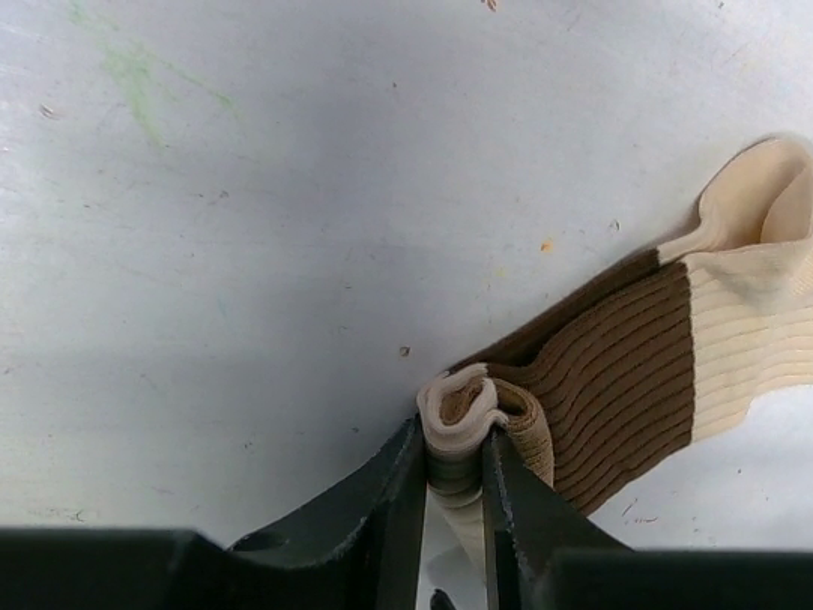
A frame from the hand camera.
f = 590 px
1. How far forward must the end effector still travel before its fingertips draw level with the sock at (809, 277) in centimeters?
5.4 centimetres
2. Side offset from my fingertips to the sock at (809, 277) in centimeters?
right: 10.6 centimetres
